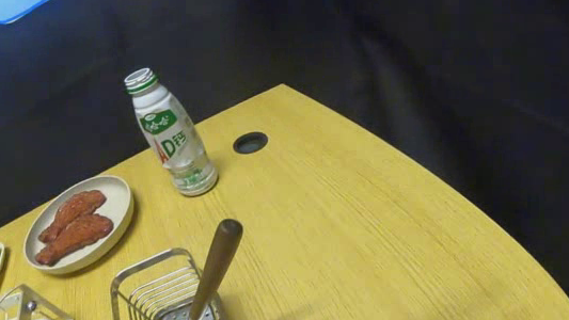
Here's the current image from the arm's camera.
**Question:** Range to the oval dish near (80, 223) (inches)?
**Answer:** 17.5 in or so.

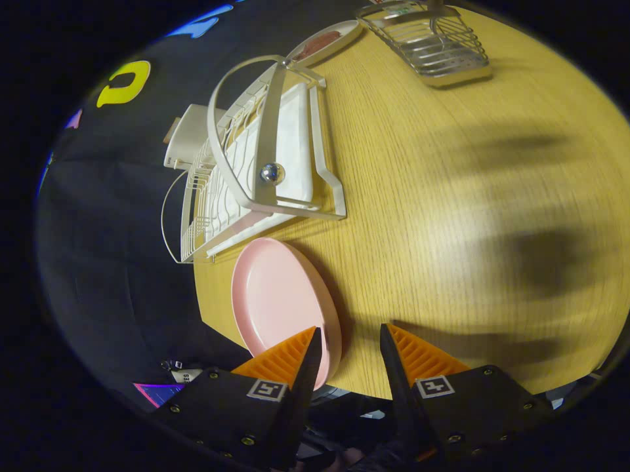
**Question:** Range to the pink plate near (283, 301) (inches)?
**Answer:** 8.9 in or so.

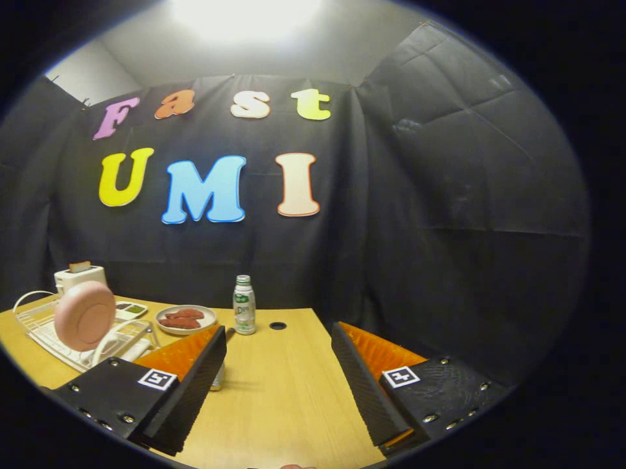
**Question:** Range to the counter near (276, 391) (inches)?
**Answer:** 10.5 in or so.

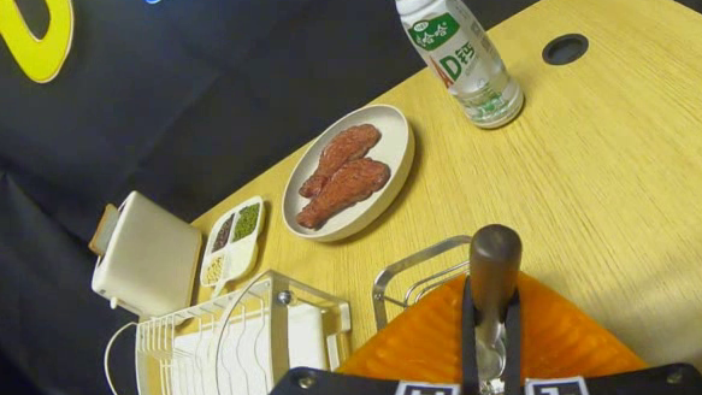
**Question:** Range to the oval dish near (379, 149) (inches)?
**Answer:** 18.8 in or so.

